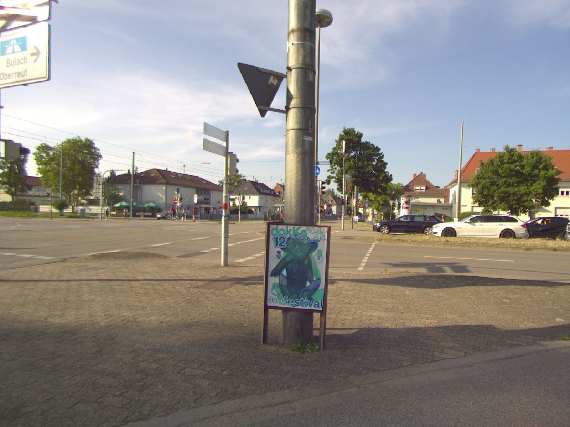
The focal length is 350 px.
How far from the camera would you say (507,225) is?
18.7 m

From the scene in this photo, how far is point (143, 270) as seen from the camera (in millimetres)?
7773

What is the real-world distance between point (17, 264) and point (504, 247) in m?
16.4

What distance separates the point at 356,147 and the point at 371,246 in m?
41.3

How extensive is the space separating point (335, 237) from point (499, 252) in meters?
7.59

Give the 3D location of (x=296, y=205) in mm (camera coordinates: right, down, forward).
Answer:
(128, -78, 3702)

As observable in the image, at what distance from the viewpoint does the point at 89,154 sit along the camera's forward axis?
69.8 meters

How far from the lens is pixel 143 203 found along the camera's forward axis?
68.1 meters

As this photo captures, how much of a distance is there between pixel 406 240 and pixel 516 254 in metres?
4.64

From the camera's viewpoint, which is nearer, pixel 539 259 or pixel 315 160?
pixel 539 259

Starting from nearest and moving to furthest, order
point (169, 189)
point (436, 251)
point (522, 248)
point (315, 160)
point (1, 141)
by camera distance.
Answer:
1. point (1, 141)
2. point (436, 251)
3. point (522, 248)
4. point (315, 160)
5. point (169, 189)

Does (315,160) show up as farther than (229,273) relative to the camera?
Yes

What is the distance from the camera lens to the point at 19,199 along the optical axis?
7384cm

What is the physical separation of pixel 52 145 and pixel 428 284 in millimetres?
77952

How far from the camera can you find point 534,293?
600 centimetres

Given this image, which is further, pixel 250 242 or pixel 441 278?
pixel 250 242

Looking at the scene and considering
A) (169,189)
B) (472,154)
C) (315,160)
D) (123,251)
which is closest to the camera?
(123,251)

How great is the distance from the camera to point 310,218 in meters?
3.81

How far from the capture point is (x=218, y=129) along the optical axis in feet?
29.1

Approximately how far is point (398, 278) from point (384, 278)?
298 millimetres

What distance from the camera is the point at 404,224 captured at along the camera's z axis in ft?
78.2

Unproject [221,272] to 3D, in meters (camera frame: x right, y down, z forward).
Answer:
(-1.41, 1.25, 7.81)

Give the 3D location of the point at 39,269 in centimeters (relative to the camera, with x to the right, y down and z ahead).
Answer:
(-535, 117, 789)
